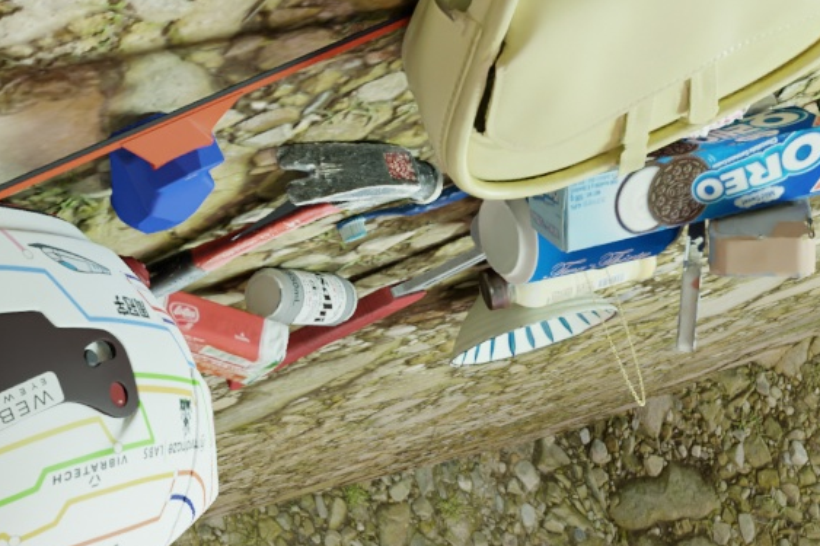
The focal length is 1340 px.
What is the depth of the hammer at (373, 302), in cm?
115.5
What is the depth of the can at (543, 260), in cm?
101.8
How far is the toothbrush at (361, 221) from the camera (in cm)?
96.2
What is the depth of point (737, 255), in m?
0.975
